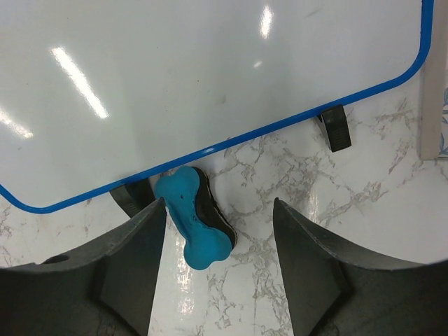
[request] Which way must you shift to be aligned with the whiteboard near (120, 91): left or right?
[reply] left
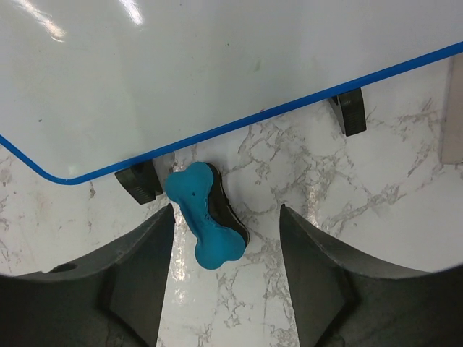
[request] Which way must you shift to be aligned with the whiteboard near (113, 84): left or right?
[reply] left
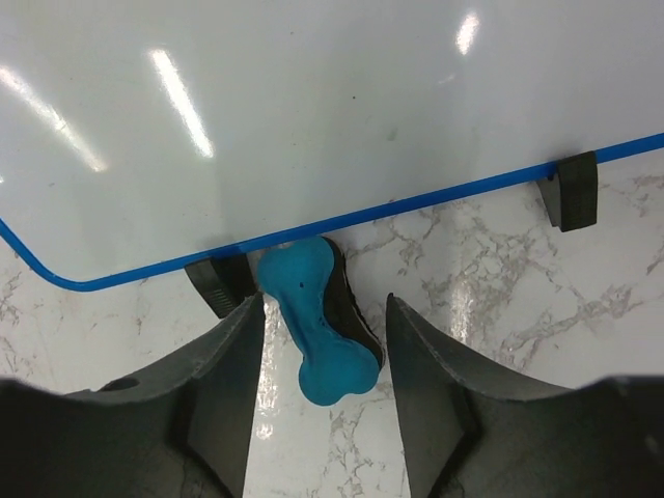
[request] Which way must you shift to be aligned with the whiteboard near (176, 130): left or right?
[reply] left
